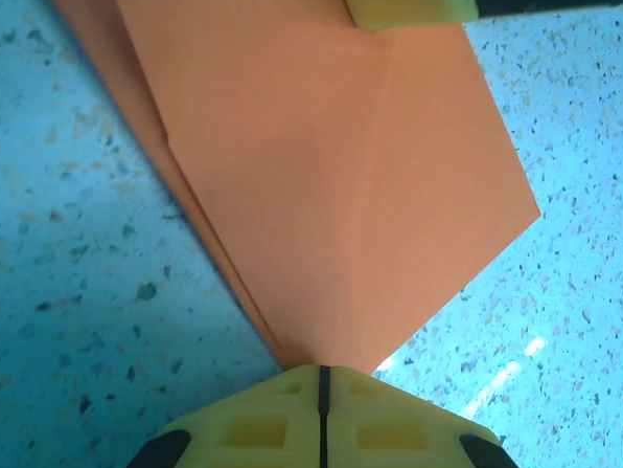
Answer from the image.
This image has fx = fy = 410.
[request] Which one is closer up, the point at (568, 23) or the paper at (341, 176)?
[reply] The paper at (341, 176), I think.
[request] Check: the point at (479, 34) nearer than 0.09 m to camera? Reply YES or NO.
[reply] NO
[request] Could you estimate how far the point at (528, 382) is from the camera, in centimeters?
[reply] Roughly 12.6 cm from the viewpoint.
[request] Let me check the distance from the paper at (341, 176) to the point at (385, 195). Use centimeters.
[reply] They're about 1.3 cm apart.
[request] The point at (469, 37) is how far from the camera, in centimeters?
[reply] I'd say 11.7 cm.
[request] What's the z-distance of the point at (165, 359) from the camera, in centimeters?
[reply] Depth: 8.1 cm.
